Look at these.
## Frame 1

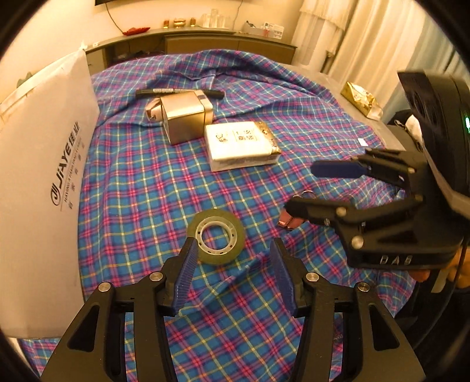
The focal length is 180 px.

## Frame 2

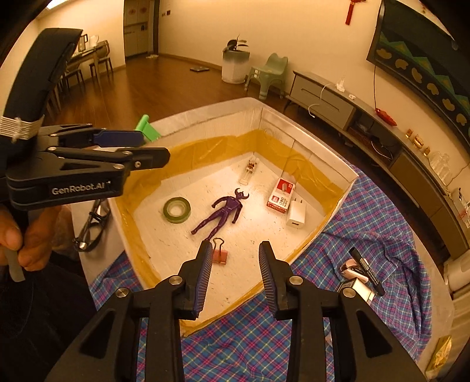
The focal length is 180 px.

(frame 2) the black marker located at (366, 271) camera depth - 23.2 centimetres
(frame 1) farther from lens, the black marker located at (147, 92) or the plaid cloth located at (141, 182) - the black marker
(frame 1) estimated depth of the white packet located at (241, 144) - 17.8 centimetres
